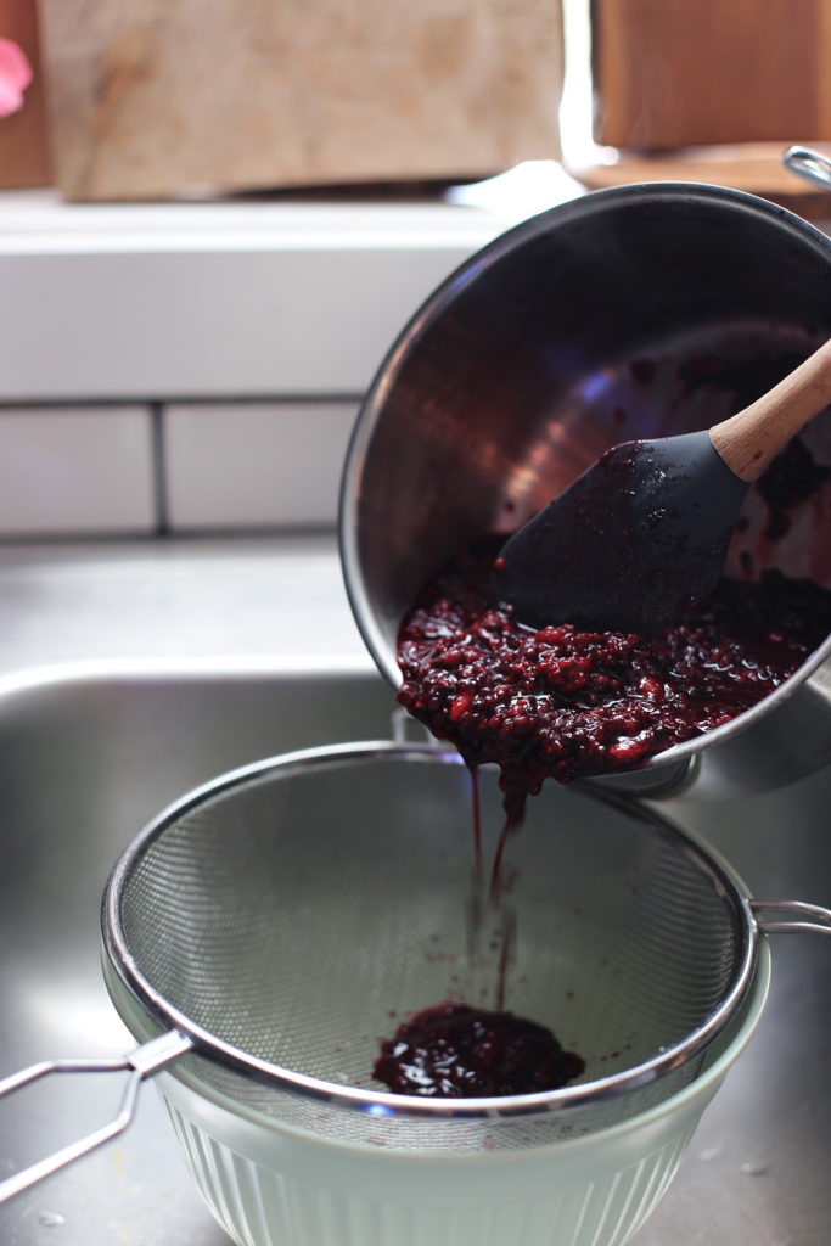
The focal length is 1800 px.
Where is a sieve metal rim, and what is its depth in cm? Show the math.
Location: (385, 1099)
Opposite edges: (101, 920), (744, 994)
Size in pixels = sqrt((744 - 101)^2 + (994 - 920)^2) = 647 px
Real size: about 17.5 cm
Distance from the camera = focal length * real size / size in pixels = 1800 * 17.5 / 647 = 48.7 cm
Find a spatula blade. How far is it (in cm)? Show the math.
Location: (625, 539)
Opposite edges: (516, 607), (735, 475)
Size in pixels = sqrt((735 - 516)^2 + (607 - 475)^2) = 256 px
Real size: about 7.7 cm
Distance from the camera = focal length * real size / size in pixels = 1800 * 7.7 / 256 = 54.1 cm
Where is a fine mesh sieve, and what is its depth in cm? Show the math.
Location: (417, 929)
Opposite edges: (104, 919), (751, 964)
Size in pixels = sqrt((751 - 104)^2 + (964 - 919)^2) = 649 px
Real size: about 21.9 cm
Distance from the camera = focal length * real size / size in pixels = 1800 * 21.9 / 649 = 60.7 cm
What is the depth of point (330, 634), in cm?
69.9
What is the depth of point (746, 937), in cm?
52.4
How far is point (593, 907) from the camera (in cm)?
62.2
